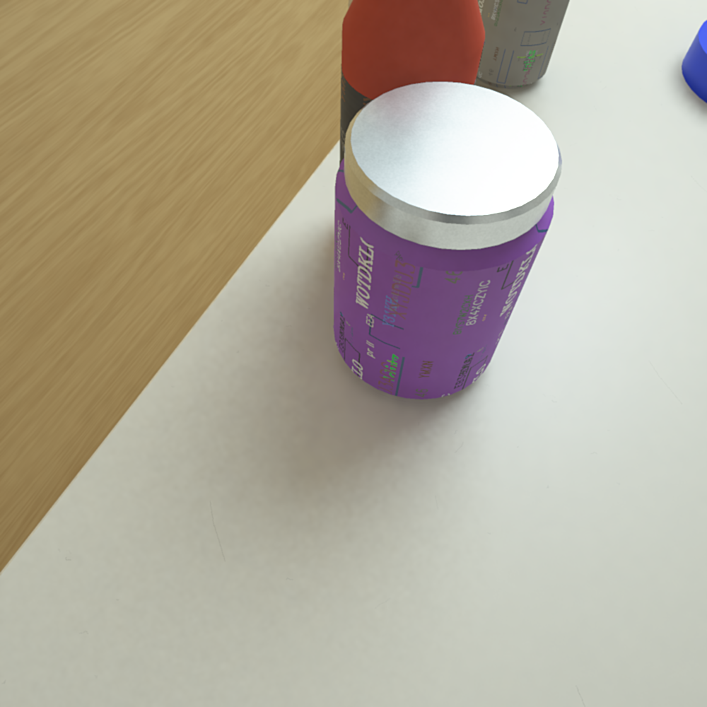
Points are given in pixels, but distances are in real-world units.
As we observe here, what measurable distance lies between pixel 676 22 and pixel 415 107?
40.3cm

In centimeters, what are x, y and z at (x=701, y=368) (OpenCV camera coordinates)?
(17.3, 0.8, 28.6)

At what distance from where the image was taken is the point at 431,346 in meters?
0.23

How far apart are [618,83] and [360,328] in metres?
0.32

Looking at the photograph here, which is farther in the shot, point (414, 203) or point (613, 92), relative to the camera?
point (613, 92)

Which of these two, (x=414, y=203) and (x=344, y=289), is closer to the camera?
(x=414, y=203)

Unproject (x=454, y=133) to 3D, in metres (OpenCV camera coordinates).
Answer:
(0.035, -0.075, 0.197)

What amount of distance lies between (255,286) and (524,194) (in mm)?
162

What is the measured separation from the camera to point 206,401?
0.874 ft

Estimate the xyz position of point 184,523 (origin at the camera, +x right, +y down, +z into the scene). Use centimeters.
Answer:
(-6.9, 7.0, 23.5)

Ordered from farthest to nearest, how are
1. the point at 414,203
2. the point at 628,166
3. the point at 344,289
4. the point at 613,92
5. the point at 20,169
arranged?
the point at 20,169 > the point at 613,92 > the point at 628,166 > the point at 344,289 > the point at 414,203

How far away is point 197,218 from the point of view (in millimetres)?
786

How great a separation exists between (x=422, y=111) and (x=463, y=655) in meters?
0.20

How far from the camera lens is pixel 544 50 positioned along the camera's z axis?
0.39 m

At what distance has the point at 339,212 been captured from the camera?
0.21 m

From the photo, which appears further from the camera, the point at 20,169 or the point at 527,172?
the point at 20,169

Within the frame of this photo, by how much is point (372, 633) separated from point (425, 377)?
10.3 cm

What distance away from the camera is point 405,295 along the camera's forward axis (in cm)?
20.5

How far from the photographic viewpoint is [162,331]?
817 mm

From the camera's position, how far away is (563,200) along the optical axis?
1.145 ft

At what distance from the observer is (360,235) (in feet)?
0.65

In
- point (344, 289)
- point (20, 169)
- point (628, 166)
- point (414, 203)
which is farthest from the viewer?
point (20, 169)

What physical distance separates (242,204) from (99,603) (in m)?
0.75
